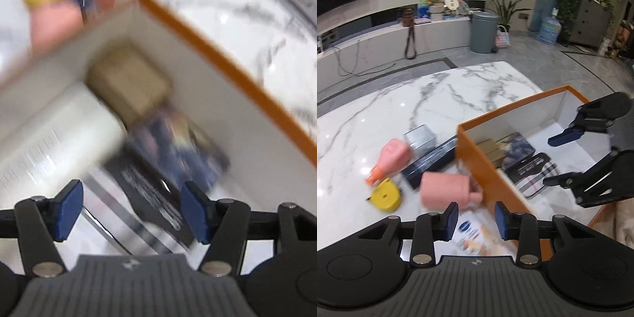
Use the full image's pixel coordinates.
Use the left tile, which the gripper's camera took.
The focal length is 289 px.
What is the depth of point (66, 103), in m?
0.229
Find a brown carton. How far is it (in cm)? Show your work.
Location: (129, 83)
Endpoints: (101, 53), (153, 108)
Apparent span = sqrt((153 - 101)^2 + (108 - 53)^2) = 76 px
Physical span: about 6.0 cm
Depth = focal length * physical span / apparent span = 289 * 6.0 / 76 = 22.8 cm
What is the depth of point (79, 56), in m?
0.211
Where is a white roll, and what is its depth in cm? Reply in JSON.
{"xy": [57, 143], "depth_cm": 21.8}
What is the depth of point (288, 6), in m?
1.191
